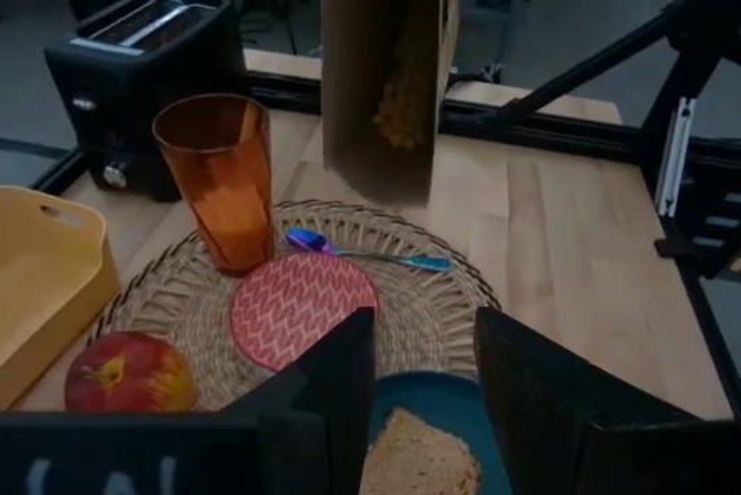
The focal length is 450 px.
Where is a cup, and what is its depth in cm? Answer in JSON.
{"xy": [212, 126], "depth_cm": 39.9}
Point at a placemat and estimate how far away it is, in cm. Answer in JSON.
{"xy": [172, 302], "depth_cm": 42.8}
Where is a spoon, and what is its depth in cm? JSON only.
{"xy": [304, 237], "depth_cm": 47.2}
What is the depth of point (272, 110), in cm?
68.7
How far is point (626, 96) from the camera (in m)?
2.318
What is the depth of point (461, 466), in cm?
33.9
